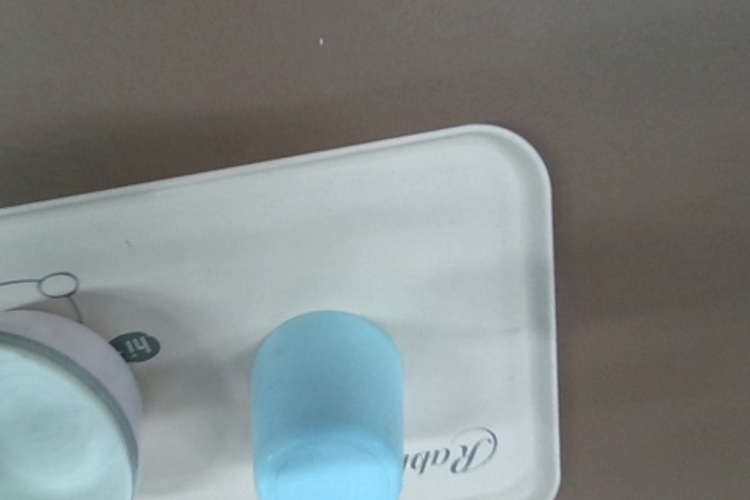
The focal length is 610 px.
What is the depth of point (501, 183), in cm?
27.0
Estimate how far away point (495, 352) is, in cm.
30.3
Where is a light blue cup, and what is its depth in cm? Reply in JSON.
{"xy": [326, 376], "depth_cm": 24.6}
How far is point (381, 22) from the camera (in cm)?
24.5
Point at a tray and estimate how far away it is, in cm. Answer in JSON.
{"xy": [420, 234], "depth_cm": 27.8}
